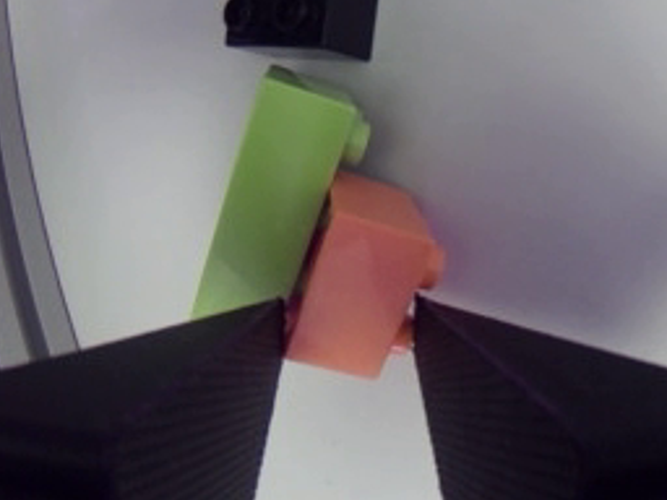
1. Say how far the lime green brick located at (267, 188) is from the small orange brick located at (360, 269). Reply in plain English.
2.4 cm or so.
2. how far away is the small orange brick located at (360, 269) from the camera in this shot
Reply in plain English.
Roughly 11.1 cm from the viewpoint.
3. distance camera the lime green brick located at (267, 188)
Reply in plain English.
Roughly 11.5 cm.
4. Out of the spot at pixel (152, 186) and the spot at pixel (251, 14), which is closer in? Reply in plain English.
The spot at pixel (251, 14) is nearer.
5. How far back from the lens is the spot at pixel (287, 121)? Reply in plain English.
The spot at pixel (287, 121) sits about 11.4 cm away.
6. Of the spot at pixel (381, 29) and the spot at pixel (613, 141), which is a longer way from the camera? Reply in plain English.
The spot at pixel (381, 29) is more distant.
